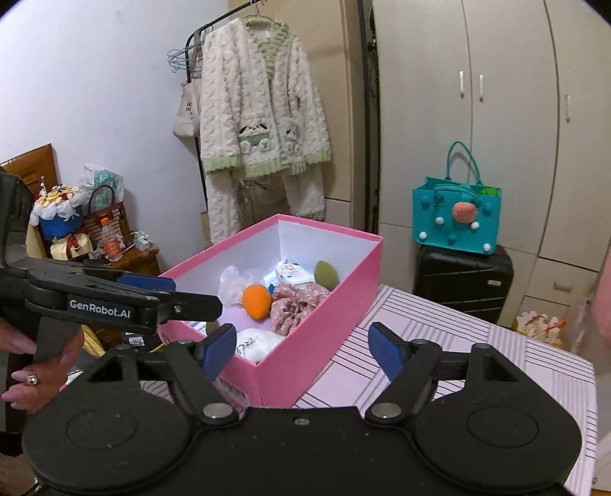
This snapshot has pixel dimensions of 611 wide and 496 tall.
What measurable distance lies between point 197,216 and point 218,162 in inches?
30.57

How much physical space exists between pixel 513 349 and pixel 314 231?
378 millimetres

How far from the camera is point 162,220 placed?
139.5cm

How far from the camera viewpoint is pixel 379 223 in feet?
3.787

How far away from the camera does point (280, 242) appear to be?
0.536 m

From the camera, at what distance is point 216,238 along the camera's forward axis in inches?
41.65

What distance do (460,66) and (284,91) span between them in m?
0.681

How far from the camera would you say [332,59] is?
39.63 inches

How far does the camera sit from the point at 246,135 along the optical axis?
0.909 metres

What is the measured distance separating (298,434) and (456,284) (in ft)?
3.136

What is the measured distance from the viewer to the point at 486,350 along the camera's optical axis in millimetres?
80

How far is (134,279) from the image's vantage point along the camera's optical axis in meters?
0.215

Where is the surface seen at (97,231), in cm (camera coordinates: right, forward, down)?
(-86.3, 97.3, -13.9)

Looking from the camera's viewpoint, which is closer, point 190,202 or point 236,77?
point 236,77

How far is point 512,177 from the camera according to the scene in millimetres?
781

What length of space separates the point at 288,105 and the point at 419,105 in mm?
512

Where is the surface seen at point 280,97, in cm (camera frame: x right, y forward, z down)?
(-7.8, 96.0, -64.5)

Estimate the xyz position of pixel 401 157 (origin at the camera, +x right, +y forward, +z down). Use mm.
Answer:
(382, 976, -408)

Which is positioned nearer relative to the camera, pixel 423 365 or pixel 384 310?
pixel 423 365

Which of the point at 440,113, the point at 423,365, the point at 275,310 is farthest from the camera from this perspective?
the point at 440,113

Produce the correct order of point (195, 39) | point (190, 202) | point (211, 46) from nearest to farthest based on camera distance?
point (211, 46) → point (195, 39) → point (190, 202)

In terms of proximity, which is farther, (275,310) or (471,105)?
(471,105)

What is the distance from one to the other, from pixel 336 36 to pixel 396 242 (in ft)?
3.151
